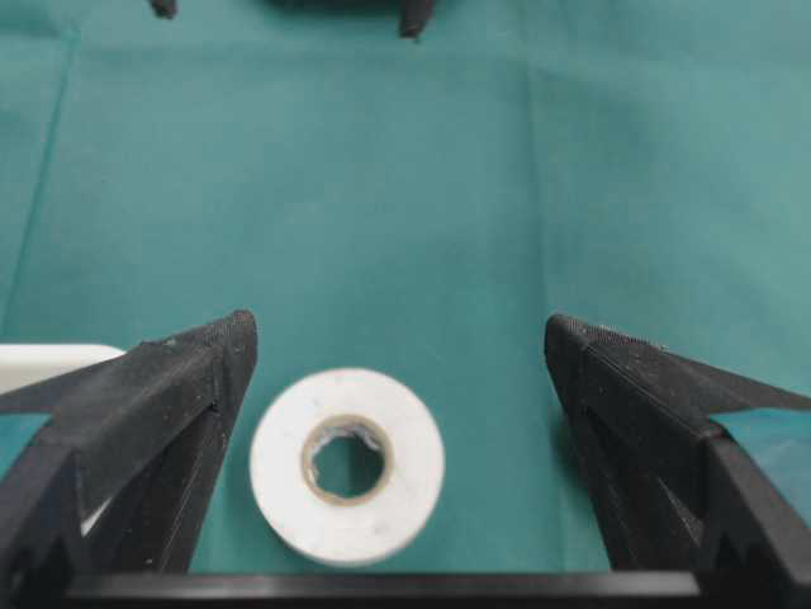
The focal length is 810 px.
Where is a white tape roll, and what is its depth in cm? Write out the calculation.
Position in the image: (338, 532)
Edge pixels: (279, 396), (416, 534)
Size in pixels = √((416 − 279)² + (534 − 396)²) = 194 px
Real size ≈ 7.8 cm
Depth = focal length × real size ÷ size in pixels = 810 × 7.8 ÷ 194 = 32.6 cm
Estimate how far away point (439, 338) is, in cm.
36.6
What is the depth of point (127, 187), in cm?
39.6
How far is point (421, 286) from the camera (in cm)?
37.7
